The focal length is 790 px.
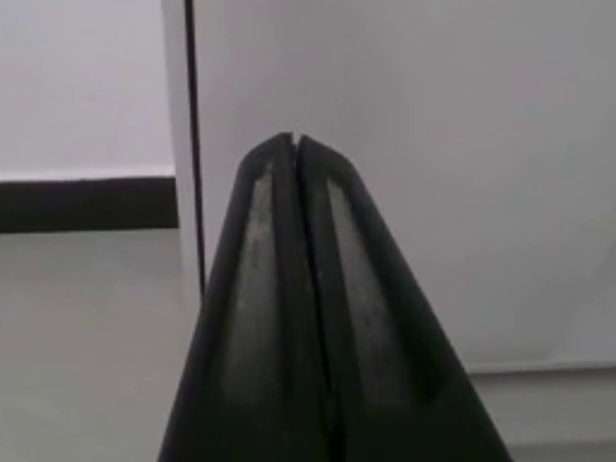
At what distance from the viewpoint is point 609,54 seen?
390 millimetres

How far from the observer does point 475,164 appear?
43.6 cm

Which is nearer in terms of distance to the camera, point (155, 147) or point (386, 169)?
point (386, 169)

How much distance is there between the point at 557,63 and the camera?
39.0cm

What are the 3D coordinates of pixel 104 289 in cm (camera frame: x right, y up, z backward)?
(-20.7, -6.0, -77.7)

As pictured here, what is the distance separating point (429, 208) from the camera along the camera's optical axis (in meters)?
0.46

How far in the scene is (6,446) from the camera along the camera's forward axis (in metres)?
0.68

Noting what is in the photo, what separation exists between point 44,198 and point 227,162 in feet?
1.42

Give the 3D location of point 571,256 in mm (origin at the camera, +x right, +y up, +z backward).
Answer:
(166, -15, -515)

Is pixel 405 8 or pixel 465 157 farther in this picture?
pixel 465 157

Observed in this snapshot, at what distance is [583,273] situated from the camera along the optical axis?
0.53 meters

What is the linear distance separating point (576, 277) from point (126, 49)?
16.26 inches

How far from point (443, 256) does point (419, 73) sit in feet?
0.49

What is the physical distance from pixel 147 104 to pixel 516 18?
0.43m

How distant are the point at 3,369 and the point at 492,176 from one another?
0.50 metres

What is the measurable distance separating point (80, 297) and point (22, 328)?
0.209 feet

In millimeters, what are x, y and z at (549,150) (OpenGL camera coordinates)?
(130, 44, -436)

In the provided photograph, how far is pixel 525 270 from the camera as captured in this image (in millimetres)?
520

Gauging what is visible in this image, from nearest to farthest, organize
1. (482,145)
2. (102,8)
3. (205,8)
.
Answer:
(205,8)
(482,145)
(102,8)

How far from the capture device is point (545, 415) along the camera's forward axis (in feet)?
2.43

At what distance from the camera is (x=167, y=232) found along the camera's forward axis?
0.82m

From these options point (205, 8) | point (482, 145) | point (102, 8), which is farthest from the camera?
point (102, 8)

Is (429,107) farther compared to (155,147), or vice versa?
(155,147)
